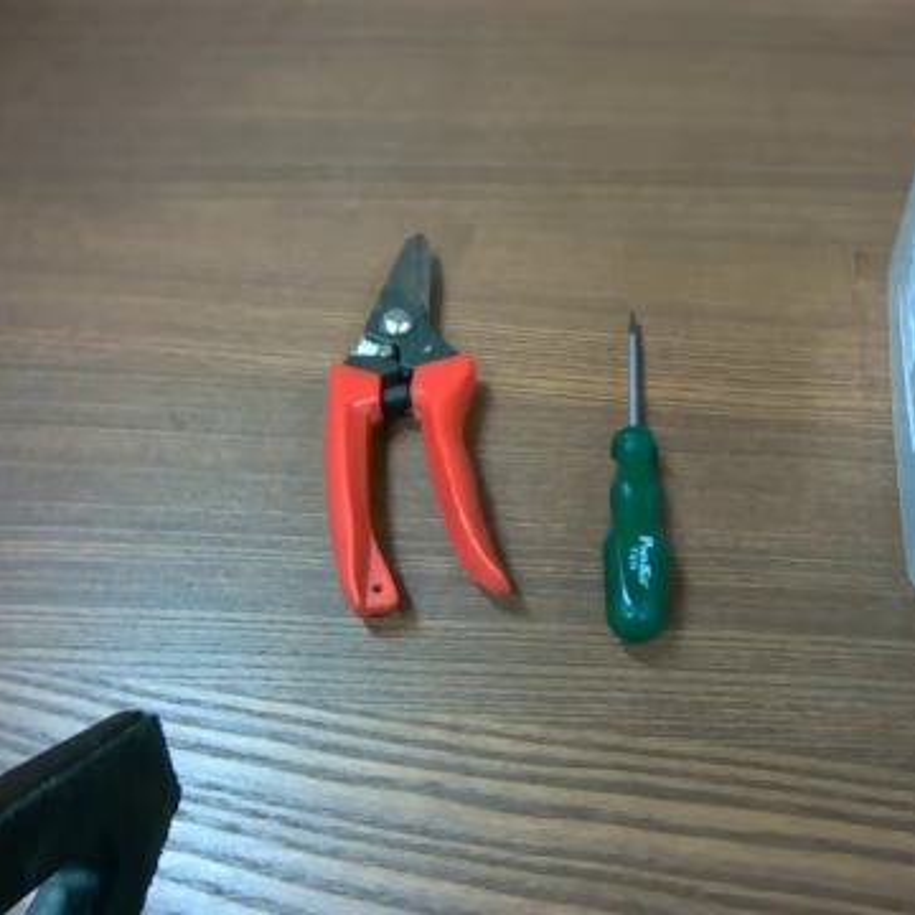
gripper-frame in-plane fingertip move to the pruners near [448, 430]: 1.5 inches to the left; 1.4 inches down
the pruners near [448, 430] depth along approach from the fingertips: 6.7 inches
